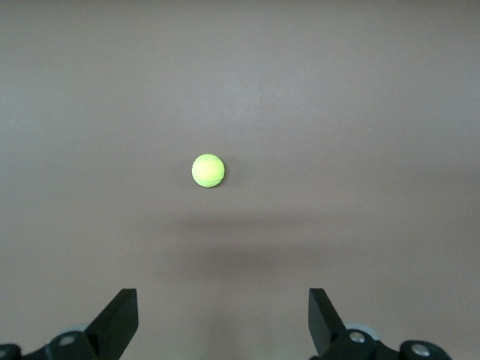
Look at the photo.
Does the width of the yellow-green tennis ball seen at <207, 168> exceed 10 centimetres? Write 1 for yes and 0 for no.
0
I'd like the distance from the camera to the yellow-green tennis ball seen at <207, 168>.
Looks like 57.3 centimetres.
